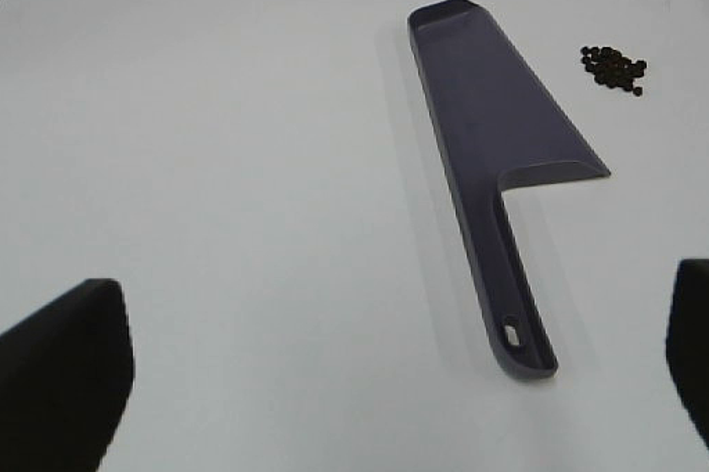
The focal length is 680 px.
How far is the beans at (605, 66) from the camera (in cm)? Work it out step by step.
True span ≈ 4.9 cm
Edges: (580, 60), (643, 77)
Span in pixels = √((643 − 580)² + (77 − 60)²) = 65 px
Distance from the camera = focal length × true span ÷ span in pixels = 680 × 4.9 ÷ 65 = 51.3 cm
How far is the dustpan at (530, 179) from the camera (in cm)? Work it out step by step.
True span ≈ 11.0 cm
Edges: (453, 200), (601, 161)
Span in pixels = √((601 − 453)² + (200 − 161)²) = 153 px
Distance from the camera = focal length × true span ÷ span in pixels = 680 × 11.0 ÷ 153 = 48.9 cm
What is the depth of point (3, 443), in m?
0.084
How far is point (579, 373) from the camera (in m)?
0.374
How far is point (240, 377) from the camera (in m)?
0.373
